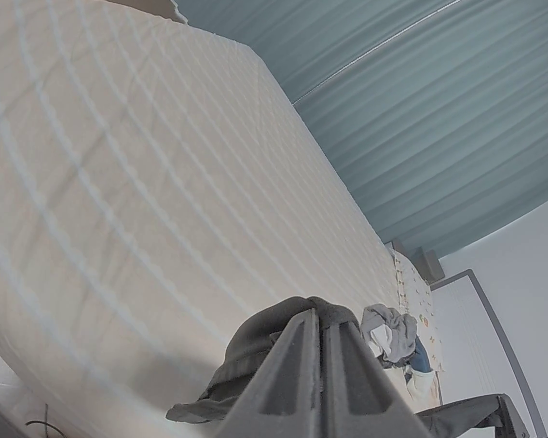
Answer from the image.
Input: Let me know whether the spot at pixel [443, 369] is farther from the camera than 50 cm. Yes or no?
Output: yes
